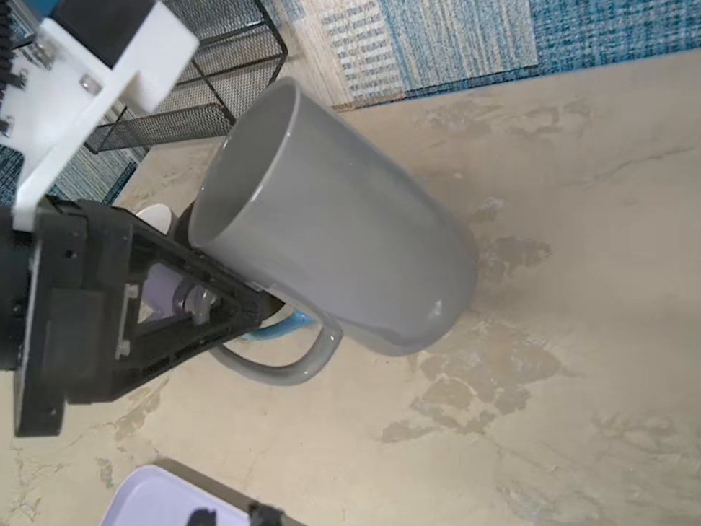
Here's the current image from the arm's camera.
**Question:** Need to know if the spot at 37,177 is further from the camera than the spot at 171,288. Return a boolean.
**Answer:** false

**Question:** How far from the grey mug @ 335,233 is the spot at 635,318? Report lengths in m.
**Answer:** 0.224 m

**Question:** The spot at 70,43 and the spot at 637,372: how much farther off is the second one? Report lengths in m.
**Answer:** 0.173 m

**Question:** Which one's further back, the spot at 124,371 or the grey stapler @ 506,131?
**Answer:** I'd need a view that shows the grey stapler, and this one doesn't.

